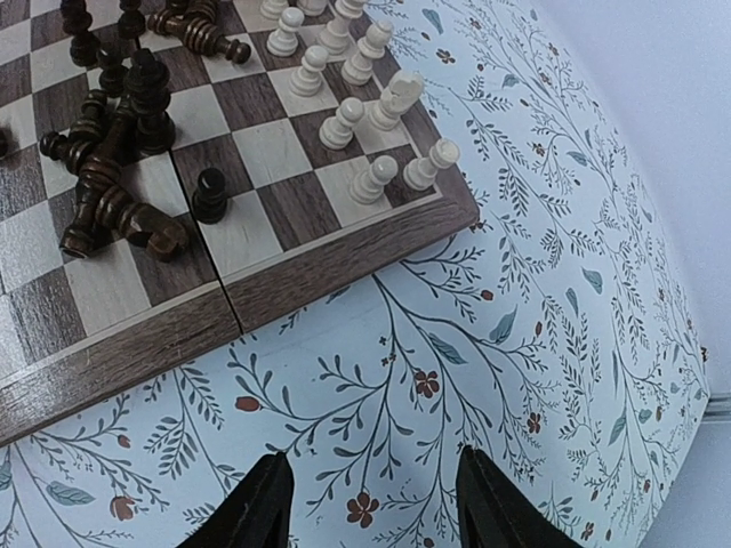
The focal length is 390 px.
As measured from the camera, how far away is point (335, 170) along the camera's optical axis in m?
0.179

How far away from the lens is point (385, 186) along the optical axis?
0.188 meters

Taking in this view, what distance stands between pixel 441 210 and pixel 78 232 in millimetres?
168

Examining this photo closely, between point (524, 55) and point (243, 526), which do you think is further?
point (524, 55)

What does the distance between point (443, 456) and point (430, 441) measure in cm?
1.3

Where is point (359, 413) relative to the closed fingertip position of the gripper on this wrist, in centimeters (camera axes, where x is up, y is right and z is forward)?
(-1.8, -0.6, 9.0)

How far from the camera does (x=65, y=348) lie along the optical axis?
11.5cm

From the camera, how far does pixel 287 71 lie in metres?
0.181

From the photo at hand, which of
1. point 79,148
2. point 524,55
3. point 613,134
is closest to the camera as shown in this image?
point 79,148

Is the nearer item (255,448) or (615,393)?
(255,448)

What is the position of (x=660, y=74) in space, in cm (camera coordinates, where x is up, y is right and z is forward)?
(22.6, 33.7, 32.0)

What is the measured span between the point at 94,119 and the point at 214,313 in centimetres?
9.8

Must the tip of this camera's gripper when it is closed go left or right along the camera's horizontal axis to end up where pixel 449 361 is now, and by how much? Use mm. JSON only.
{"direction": "right", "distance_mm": 44}

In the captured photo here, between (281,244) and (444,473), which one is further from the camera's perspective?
(444,473)

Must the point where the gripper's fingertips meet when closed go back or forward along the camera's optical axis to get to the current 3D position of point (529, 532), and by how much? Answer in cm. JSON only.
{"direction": "back", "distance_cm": 3.8}

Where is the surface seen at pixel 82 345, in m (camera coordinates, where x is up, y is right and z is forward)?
(-0.028, -0.108, 0.118)

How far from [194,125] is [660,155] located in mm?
487

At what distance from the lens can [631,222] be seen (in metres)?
0.338

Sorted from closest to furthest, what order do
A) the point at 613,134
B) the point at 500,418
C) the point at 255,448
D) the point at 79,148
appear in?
the point at 79,148
the point at 255,448
the point at 500,418
the point at 613,134

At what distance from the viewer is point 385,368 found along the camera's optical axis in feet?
0.637

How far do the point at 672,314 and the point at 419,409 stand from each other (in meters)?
0.348

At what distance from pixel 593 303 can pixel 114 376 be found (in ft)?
1.043

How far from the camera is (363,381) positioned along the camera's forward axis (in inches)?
7.40

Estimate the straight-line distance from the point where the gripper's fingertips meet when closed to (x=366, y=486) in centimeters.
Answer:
9.9

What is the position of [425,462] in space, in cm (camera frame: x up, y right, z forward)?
(-10.3, 3.1, 19.1)

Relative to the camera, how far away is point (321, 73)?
0.622 ft

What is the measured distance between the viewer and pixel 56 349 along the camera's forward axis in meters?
0.113
